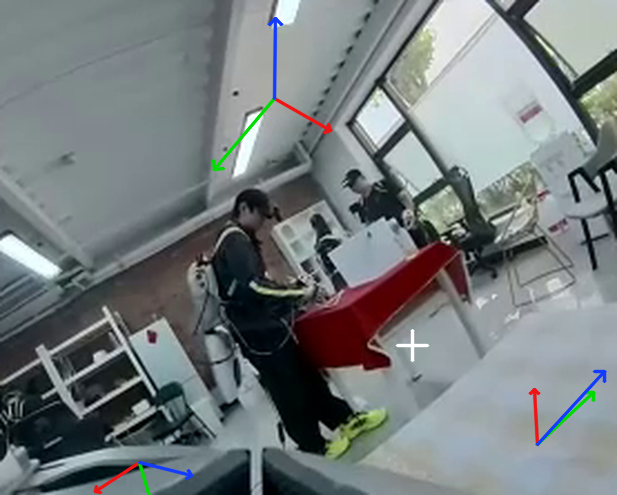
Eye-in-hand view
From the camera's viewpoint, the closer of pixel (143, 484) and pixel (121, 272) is pixel (143, 484).
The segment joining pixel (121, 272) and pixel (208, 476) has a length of 4.88 meters.
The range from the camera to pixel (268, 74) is 3.29 meters.
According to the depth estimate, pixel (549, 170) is 2.46 meters from the camera.
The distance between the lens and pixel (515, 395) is 0.29 meters.
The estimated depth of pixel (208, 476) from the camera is 0.08 meters.
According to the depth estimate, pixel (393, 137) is 4.38 meters from the camera.
